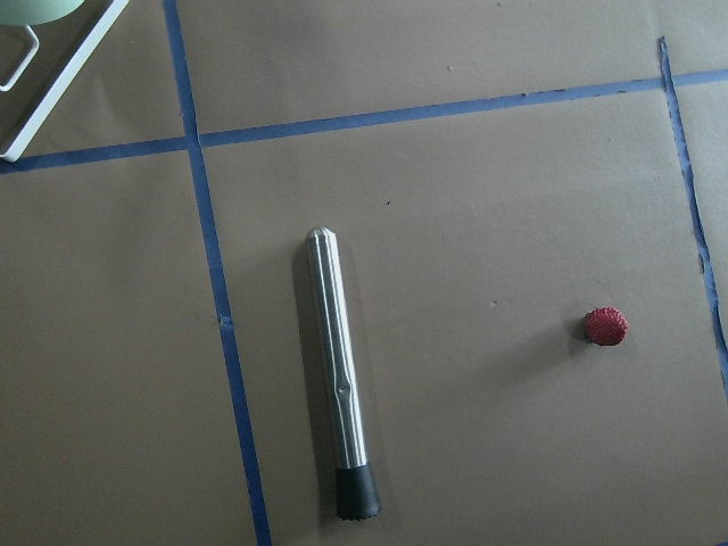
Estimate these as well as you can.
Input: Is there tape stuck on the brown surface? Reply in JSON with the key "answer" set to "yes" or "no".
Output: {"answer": "yes"}
Input: What is the distance between the camera and the spot at (634, 79)? I need it in centimetres.
Output: 45.2 cm
Input: Distance of the spot at (261, 369) from the lens? I need it in centimetres.
Output: 38.6 cm
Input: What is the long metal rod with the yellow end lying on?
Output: Its end is black, not yellow; it lies on a brown surface.
Input: Distance of the spot at (118, 349) from the lens? I need it in centimetres.
Output: 37.0 cm
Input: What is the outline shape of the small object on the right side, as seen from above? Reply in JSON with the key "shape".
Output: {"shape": "round"}
Input: Estimate depth: the steel muddler at (339, 377). I need it in centimetres.
Output: 38.0 cm
